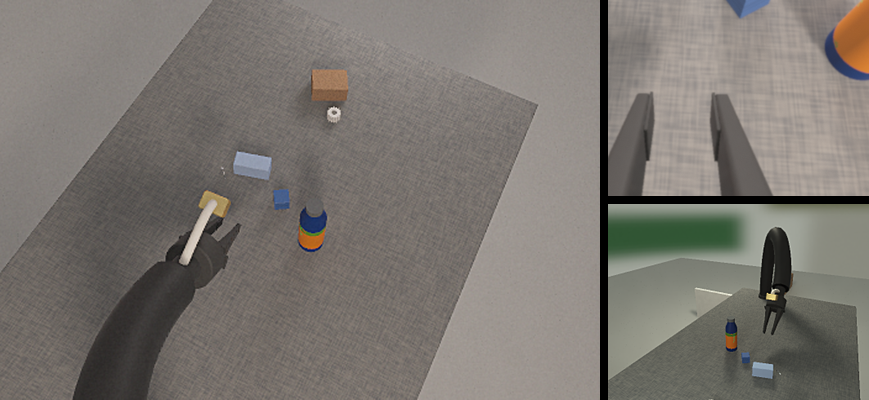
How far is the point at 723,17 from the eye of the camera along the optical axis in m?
0.23

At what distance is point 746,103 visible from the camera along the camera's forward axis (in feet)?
0.70

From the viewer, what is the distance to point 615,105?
195mm

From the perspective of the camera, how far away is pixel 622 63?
0.667 feet

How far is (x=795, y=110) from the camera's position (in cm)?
21.7
